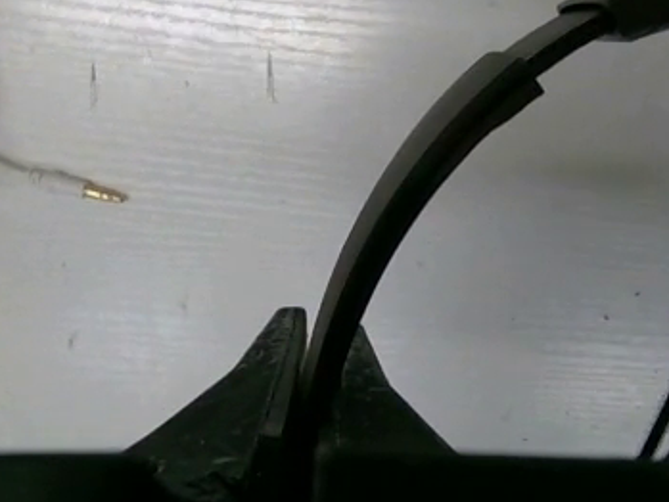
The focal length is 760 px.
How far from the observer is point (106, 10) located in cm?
26.1

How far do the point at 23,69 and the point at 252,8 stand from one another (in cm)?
8.6

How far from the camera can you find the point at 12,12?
26.5cm

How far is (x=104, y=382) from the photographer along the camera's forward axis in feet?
1.01

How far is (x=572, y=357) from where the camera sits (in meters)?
0.28

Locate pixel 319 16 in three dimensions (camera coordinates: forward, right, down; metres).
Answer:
(0.255, -0.005, -0.079)

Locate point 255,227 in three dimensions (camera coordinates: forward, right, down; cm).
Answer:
(28.1, -2.9, -0.9)

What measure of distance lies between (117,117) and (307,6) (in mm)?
79

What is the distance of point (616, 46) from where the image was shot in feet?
0.81

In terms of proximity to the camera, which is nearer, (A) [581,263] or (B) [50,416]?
(A) [581,263]

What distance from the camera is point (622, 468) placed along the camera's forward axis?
3.3 centimetres

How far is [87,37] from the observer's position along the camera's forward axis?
0.27 metres

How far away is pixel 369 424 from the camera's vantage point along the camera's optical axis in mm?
89

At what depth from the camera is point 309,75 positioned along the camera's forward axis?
0.26 m

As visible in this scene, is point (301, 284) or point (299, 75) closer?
point (299, 75)

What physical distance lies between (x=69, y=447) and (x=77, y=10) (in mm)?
178

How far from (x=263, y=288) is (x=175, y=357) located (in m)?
0.05

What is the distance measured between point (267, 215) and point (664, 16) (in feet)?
0.68

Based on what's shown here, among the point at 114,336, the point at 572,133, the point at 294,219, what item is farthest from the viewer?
the point at 114,336

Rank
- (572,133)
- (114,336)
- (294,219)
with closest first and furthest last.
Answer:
(572,133) < (294,219) < (114,336)

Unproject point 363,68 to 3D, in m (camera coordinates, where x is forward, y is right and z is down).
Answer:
(0.258, 0.010, -0.063)

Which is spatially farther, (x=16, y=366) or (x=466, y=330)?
(x=16, y=366)

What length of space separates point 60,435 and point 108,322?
60mm
